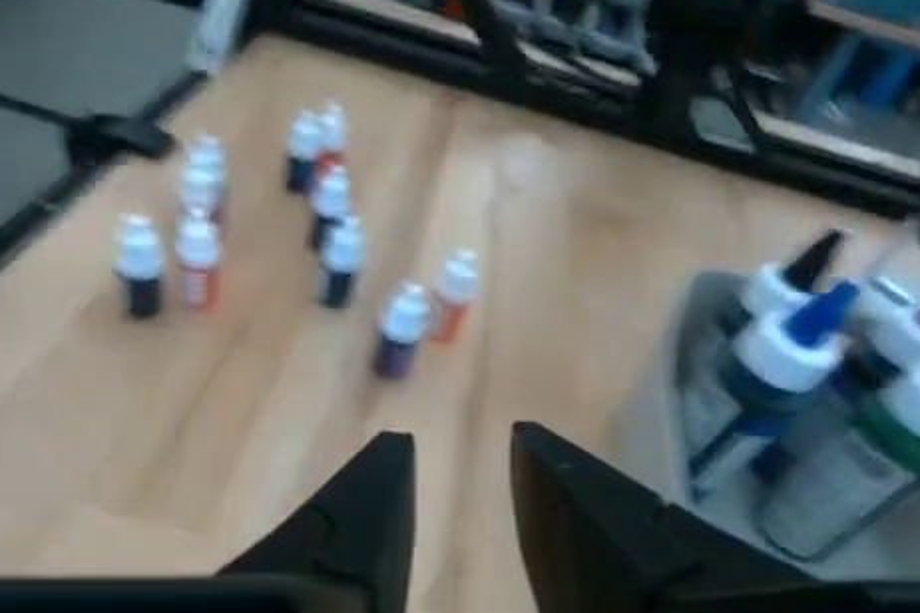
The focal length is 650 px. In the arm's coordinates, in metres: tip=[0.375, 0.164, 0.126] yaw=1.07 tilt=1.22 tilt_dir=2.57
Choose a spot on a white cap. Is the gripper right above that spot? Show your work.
White cap: at (405, 319)
Where the gripper would land: below the image
Gap right in the image ≈ 0.008 m
Gap up in the image ≈ 0.145 m
Image right, in the arm's axes = (cos(yaw), sin(yaw)) = (cos(1.07), sin(1.07)) = (0.480, 0.877)
Image up, in the arm's axes = (-sin(yaw), cos(yaw)) = (-0.877, 0.480)
Move = gap right × image right + gap up × image up = 0.008 × (0.480, 0.877) + 0.145 × (-0.877, 0.480) = (-0.123, 0.077) m
Target = tip + move = (0.375, 0.164) + (-0.123, 0.077) = (0.252, 0.241) m
Length of the move = √((-0.123)² + 0.077²) = 0.145 m
Lined up (within 0.02 m)? 0.145 ≥ 0.02, so no
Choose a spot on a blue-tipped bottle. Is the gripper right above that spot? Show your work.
Blue-tipped bottle: at (745, 393)
Where the gripper would land: below the image
Gap right in the image ≈ 0.123 m
Gap up in the image ≈ 0.086 m
Image right, in the arm's axes = (cos(yaw), sin(yaw)) = (cos(1.07), sin(1.07)) = (0.480, 0.877)
Image up, in the arm's axes = (-sin(yaw), cos(yaw)) = (-0.877, 0.480)
Move = gap right × image right + gap up × image up = 0.123 × (0.480, 0.877) + 0.086 × (-0.877, 0.480) = (-0.016, 0.149) m
Target = tip + move = (0.375, 0.164) + (-0.016, 0.149) = (0.359, 0.313) m
Length of the move = √((-0.016)² + 0.149²) = 0.150 m
Lined up (within 0.02 m)? 0.150 ≥ 0.02, so no
